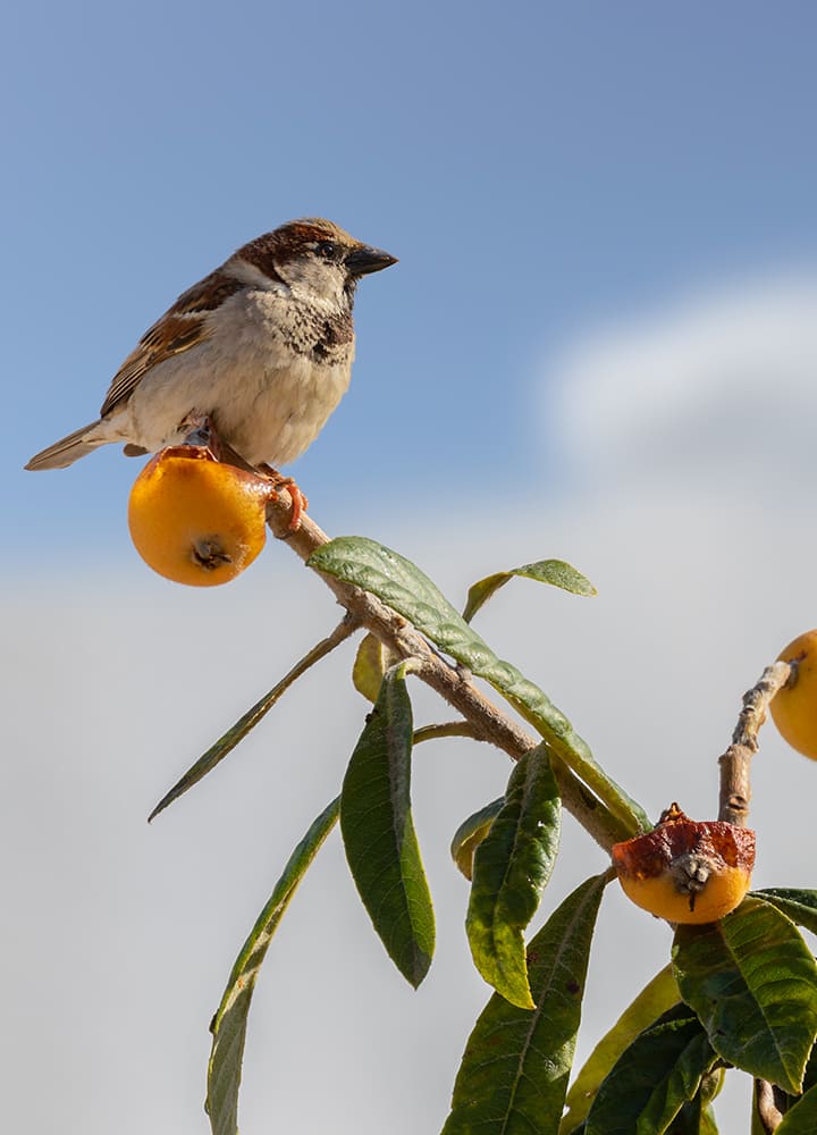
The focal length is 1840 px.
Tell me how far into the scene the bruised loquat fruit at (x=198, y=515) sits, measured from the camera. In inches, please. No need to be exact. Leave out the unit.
21
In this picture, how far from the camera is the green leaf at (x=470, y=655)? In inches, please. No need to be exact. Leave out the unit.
19
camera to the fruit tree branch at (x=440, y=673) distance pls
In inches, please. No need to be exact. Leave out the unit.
21
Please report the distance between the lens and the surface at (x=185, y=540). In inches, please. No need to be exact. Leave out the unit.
21
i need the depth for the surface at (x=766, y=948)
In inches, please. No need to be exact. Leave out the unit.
19
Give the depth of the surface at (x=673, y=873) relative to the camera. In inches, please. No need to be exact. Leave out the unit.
18
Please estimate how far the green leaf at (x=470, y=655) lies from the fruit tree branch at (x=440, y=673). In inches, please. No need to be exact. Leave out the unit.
2
